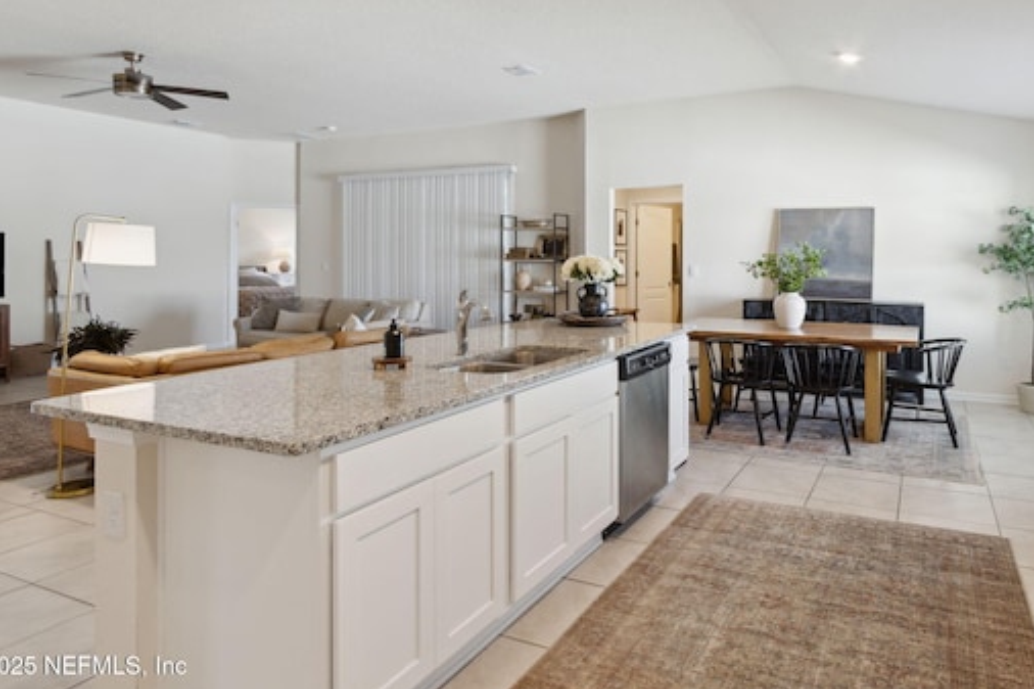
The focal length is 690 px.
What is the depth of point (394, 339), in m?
2.506
